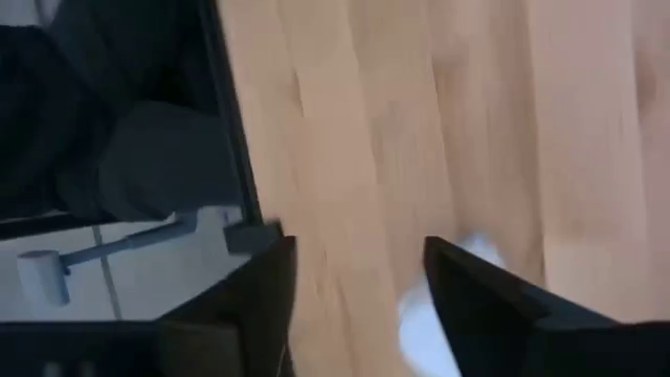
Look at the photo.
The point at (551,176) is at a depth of 18.4 centimeters.
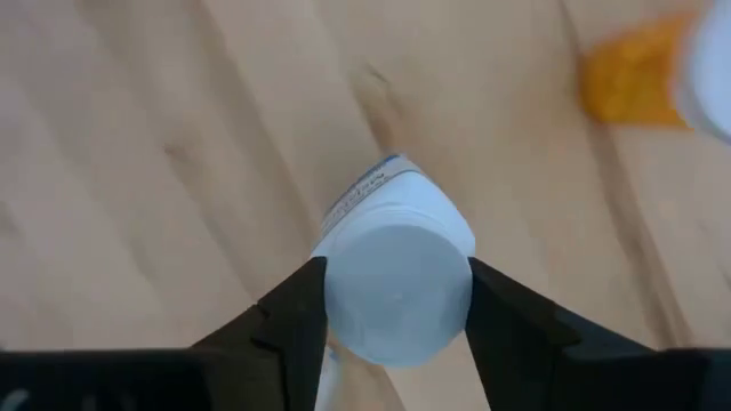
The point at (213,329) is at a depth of 19.7 centimeters.
